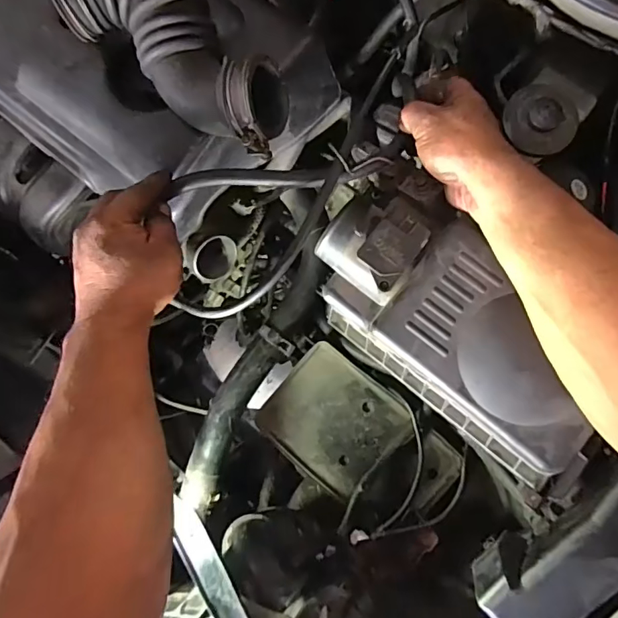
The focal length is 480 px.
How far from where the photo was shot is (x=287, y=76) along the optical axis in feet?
1.564

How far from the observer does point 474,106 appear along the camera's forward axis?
0.355m

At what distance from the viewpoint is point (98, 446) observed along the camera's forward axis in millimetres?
329

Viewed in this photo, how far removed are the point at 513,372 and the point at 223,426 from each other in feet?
1.151

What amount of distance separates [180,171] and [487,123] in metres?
0.296

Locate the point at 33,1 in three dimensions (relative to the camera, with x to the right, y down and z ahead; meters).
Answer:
(-0.293, -0.332, 0.499)

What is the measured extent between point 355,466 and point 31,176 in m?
0.544

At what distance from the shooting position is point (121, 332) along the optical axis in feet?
1.166

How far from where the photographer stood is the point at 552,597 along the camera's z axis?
41.2 cm

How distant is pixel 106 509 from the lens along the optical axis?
319 mm

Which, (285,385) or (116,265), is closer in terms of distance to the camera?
(116,265)

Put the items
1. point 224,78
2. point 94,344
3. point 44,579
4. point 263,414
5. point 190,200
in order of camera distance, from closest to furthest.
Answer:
point 44,579
point 94,344
point 224,78
point 190,200
point 263,414

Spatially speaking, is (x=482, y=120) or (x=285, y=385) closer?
(x=482, y=120)

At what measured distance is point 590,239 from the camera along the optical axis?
0.297 metres

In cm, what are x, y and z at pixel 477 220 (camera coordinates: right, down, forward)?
(13.7, -7.4, 37.5)

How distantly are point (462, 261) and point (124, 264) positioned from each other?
0.860 ft

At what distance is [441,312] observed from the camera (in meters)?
0.391

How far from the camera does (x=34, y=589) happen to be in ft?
0.930

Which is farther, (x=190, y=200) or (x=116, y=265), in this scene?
(x=190, y=200)

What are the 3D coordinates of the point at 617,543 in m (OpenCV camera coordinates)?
(0.245, 0.180, 0.390)

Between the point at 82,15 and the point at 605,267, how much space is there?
1.552ft

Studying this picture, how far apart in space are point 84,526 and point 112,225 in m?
0.200

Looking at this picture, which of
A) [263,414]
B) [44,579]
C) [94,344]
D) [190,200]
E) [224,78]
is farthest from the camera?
[263,414]
